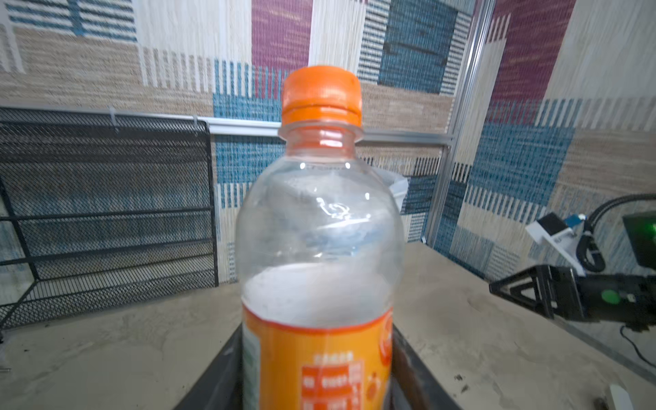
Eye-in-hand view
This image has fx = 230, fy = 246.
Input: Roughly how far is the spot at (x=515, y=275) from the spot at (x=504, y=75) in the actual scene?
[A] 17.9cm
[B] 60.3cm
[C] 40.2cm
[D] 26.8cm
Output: [B]
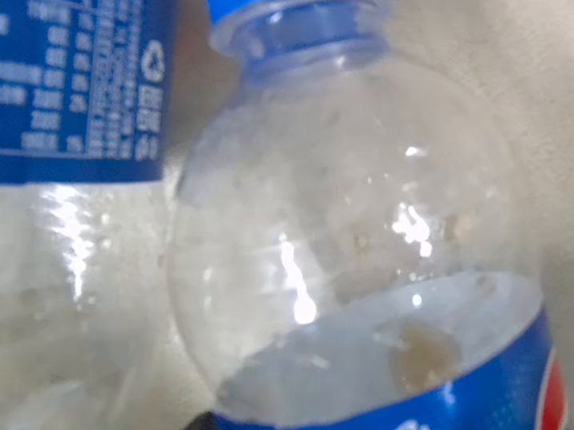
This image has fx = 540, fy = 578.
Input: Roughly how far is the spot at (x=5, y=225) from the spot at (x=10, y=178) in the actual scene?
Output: 1.2cm
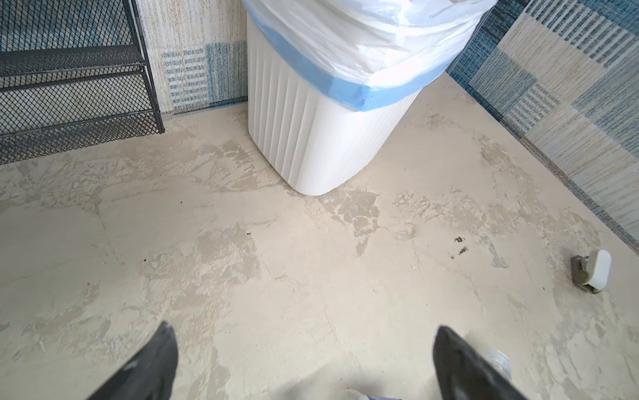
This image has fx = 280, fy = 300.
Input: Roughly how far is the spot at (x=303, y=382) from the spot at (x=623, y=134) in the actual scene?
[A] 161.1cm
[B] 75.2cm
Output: [B]
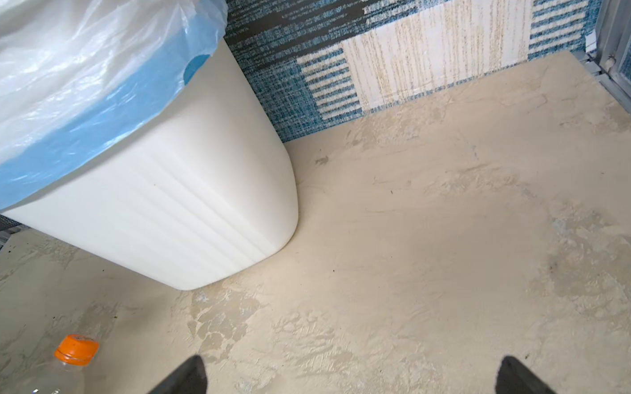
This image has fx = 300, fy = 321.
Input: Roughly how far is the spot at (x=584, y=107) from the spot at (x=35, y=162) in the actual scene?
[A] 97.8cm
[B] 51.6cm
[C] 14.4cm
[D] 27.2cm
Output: [B]
